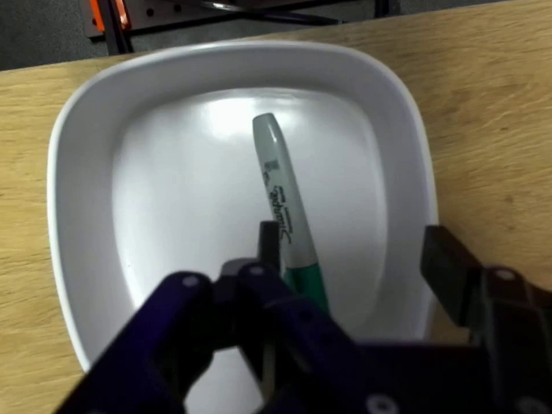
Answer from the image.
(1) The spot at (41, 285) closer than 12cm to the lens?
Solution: no
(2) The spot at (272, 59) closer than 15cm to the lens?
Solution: no
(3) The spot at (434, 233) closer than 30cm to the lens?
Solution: yes
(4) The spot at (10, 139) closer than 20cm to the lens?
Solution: no
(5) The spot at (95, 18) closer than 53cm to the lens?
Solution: yes
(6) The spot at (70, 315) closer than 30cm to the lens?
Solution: yes
